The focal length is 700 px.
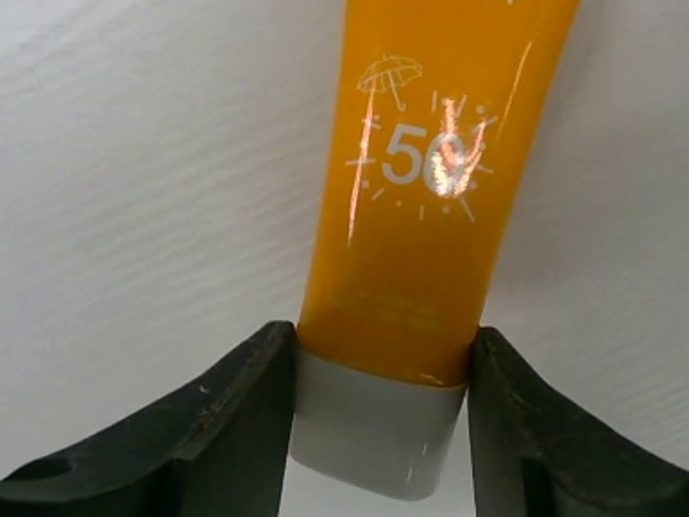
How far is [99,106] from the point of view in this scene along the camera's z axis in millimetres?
145

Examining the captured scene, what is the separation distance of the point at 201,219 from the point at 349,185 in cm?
4.0

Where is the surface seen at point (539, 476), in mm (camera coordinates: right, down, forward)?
(20, 22, 70)

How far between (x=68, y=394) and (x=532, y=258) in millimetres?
113

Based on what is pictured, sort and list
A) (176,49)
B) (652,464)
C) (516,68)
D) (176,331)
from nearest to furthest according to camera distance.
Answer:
(652,464), (516,68), (176,49), (176,331)

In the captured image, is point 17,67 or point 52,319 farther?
point 52,319

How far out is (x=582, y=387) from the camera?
0.16 meters

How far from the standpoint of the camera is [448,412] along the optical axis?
0.457 feet

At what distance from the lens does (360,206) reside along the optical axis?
0.13 meters

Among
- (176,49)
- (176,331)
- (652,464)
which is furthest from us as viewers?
(176,331)

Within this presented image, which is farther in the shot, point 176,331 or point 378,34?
point 176,331

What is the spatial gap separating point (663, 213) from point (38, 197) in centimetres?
13.2

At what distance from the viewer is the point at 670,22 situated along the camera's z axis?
0.13 meters

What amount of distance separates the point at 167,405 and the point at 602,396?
0.341 ft

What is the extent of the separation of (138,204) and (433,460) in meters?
0.08

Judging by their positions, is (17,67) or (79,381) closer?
(17,67)

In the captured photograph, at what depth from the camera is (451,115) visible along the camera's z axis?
12.1 cm

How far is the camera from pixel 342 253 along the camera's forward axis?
0.13 m

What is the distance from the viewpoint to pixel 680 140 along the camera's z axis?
0.14 metres

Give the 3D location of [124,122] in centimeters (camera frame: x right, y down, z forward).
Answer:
(-4.4, -2.8, 14.6)

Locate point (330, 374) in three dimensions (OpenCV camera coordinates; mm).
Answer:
(-3, 23, 140)

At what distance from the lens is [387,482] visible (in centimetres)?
14.6

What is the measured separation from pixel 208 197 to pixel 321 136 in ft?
0.09
